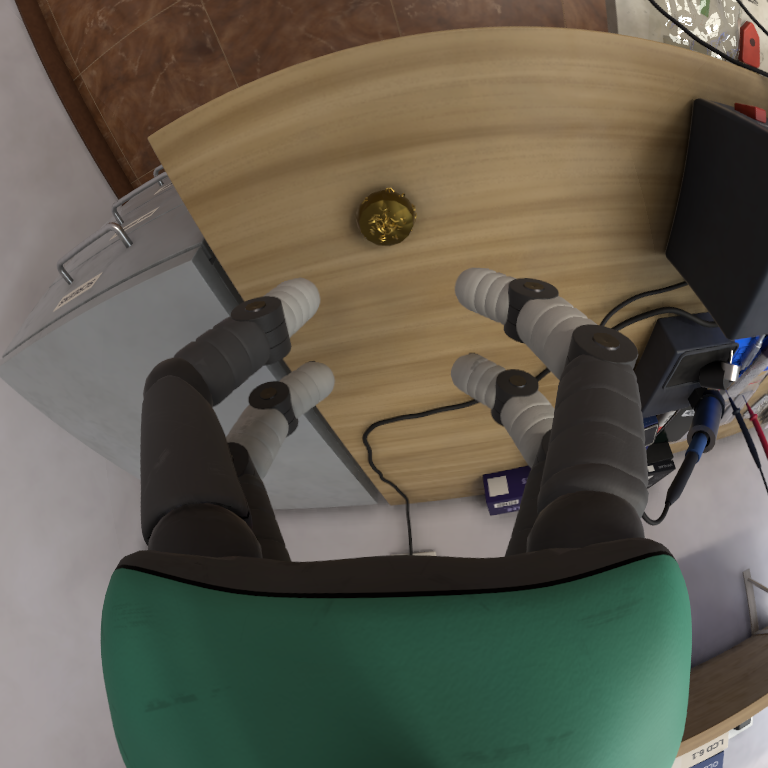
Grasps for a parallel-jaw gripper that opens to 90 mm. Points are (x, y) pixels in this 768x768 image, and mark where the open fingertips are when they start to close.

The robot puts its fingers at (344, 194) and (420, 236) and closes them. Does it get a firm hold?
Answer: Yes

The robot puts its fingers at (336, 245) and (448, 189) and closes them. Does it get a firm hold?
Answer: Yes

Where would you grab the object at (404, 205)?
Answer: [[338, 216], [433, 212]]

